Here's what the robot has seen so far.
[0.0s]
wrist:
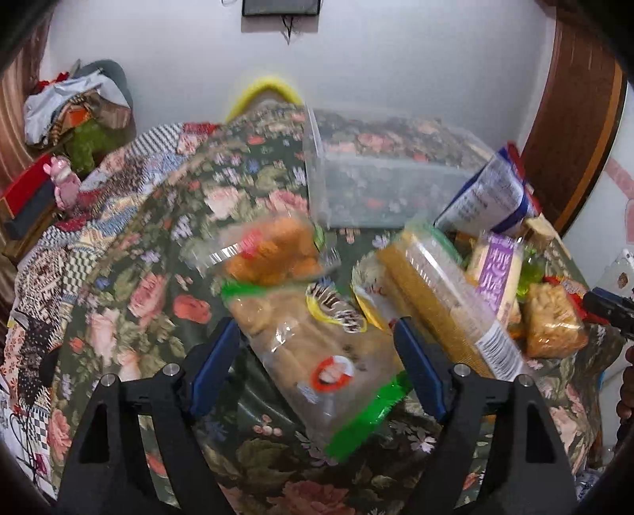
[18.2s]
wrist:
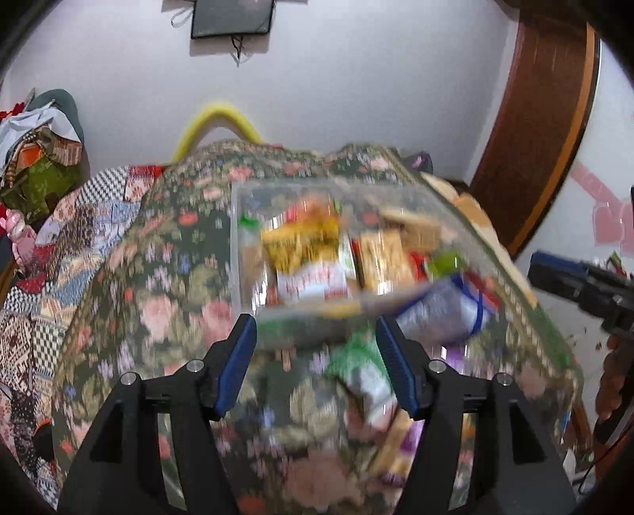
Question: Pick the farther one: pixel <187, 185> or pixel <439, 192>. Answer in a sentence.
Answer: Of pixel <187, 185> and pixel <439, 192>, the more distant from the viewpoint is pixel <439, 192>.

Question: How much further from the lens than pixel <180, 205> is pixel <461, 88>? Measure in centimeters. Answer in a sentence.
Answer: How much farther pixel <461, 88> is than pixel <180, 205> from the camera: 94.7 cm.

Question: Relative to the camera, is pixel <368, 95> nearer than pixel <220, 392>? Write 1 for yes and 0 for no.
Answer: 0

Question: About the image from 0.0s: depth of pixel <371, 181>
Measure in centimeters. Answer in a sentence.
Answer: Seen from the camera, pixel <371, 181> lies at a depth of 17.7 cm.

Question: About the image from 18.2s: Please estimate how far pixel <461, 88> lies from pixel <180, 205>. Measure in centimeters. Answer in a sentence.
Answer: The Euclidean distance from pixel <461, 88> to pixel <180, 205> measures 200.2 cm.

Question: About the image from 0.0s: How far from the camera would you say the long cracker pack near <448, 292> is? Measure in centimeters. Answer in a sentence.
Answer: The long cracker pack near <448, 292> sits 10.4 cm from the camera.

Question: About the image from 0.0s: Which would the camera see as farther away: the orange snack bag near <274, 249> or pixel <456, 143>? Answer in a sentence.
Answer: Between pixel <456, 143> and the orange snack bag near <274, 249>, the one that lies farther from the camera is pixel <456, 143>.

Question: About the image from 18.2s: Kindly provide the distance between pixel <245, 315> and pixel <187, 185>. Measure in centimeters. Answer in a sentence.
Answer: The distance of pixel <245, 315> from pixel <187, 185> is about 38.4 cm.

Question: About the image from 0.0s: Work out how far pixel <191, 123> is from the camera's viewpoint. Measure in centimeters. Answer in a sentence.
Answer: The image puts pixel <191, 123> at a depth of 69.0 cm.

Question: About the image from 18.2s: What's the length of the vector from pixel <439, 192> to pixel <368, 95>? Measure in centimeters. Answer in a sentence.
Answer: Pixel <368, 95> lies at a distance from pixel <439, 192> of about 113.7 cm.

